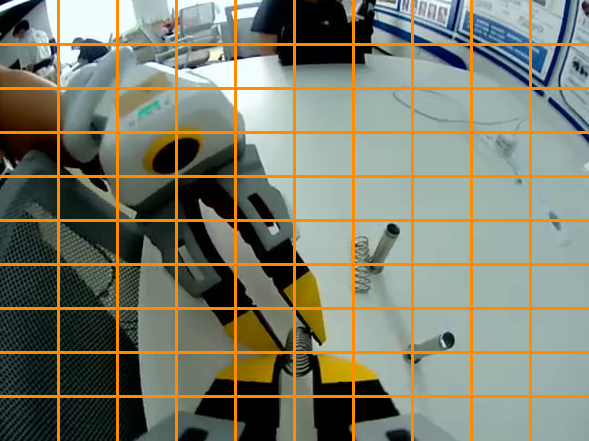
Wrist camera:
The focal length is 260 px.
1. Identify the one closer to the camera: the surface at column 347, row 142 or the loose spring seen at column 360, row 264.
the loose spring seen at column 360, row 264
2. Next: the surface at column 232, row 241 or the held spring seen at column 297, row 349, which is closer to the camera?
the held spring seen at column 297, row 349
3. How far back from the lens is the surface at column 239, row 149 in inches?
about 5.4 inches
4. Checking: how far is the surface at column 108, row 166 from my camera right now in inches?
about 3.3 inches
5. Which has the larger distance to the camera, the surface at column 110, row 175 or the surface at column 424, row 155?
the surface at column 424, row 155
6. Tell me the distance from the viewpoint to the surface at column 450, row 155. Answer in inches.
about 13.2 inches
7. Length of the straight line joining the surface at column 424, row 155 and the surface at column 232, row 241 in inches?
about 11.4 inches
